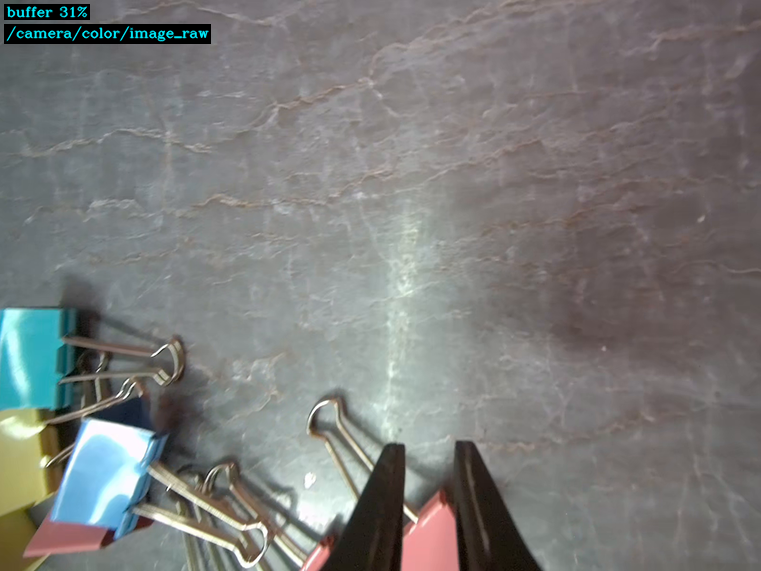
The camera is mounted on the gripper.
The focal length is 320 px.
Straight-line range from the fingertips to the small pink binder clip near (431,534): 63 mm.
